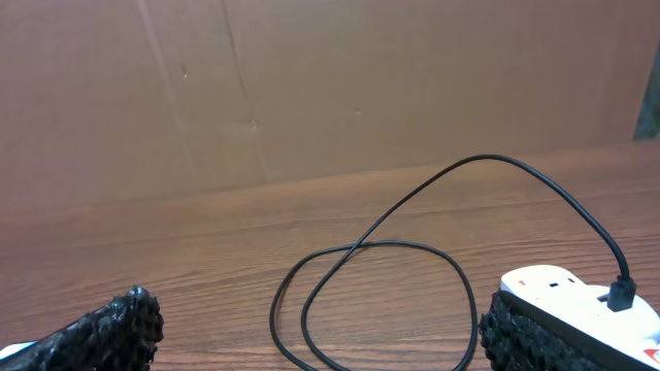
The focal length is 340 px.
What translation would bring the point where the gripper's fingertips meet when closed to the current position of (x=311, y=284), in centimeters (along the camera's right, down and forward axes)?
(-1.7, 8.0, 28.5)

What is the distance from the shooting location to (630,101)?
55.9 centimetres

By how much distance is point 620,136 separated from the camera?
58.4 centimetres

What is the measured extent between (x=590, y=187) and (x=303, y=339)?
45.3 cm

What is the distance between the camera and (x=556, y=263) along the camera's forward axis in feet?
1.164

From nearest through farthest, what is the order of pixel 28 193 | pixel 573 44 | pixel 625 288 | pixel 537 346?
pixel 537 346
pixel 625 288
pixel 573 44
pixel 28 193

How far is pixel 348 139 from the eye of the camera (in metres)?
0.616

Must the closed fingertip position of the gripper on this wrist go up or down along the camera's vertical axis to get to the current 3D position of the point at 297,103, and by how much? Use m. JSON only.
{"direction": "up", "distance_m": 0.178}

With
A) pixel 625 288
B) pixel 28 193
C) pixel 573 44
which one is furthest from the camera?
pixel 28 193

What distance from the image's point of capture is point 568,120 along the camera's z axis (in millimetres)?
578

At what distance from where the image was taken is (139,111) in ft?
2.030

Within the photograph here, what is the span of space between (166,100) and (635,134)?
2.745 ft

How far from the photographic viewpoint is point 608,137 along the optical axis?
1.922ft

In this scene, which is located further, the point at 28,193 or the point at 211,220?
the point at 28,193

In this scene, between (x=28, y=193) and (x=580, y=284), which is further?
(x=28, y=193)

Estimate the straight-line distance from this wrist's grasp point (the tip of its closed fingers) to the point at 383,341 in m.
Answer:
0.237

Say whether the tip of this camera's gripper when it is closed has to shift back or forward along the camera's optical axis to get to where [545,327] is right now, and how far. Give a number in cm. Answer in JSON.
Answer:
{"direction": "back", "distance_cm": 2.3}

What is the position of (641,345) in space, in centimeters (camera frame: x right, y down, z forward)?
(20.3, 10.4, 21.5)

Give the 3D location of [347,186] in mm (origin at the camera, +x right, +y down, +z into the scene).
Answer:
(35, 4, 596)

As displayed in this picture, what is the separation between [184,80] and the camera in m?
0.591

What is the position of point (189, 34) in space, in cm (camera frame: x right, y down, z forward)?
(-23.2, -25.2, 56.0)

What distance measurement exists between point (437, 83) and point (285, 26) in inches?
10.72

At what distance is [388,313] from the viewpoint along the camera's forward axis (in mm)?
328

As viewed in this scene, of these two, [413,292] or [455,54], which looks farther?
[455,54]

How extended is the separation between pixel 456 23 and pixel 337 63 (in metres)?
0.197

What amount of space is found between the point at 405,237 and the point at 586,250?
196 millimetres

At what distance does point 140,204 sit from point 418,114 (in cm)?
55.9
